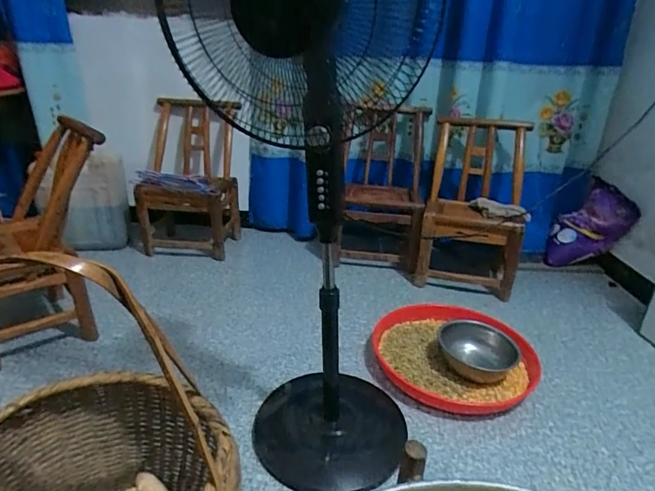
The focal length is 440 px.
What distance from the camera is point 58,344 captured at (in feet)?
4.014

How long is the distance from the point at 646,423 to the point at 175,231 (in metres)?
1.816

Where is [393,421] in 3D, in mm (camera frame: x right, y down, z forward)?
(170, 453, 1127)

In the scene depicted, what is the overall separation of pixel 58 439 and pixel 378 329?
88.0cm

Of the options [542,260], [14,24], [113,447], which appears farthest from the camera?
[542,260]

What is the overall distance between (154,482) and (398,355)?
2.309 feet

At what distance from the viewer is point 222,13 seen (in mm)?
619

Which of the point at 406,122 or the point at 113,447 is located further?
the point at 406,122

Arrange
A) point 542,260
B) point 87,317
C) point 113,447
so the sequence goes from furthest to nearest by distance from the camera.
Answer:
point 542,260 > point 87,317 > point 113,447

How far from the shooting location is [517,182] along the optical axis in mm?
1795

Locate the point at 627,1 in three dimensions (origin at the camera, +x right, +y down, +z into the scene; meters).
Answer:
(1.149, -0.936, 1.679)

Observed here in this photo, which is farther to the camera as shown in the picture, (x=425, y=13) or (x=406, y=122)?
(x=406, y=122)

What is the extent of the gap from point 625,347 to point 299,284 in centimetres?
107.6

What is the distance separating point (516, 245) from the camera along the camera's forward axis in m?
1.529

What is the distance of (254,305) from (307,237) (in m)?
0.506

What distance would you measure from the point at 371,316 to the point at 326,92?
96.4 centimetres

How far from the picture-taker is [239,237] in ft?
6.382

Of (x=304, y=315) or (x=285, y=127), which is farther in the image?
(x=304, y=315)

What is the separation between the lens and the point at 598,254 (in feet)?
5.778

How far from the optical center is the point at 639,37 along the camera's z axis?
5.193 feet

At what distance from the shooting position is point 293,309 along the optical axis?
1481 millimetres

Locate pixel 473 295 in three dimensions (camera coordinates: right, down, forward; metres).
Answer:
(0.529, 0.182, 1.589)

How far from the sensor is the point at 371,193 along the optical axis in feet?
5.628
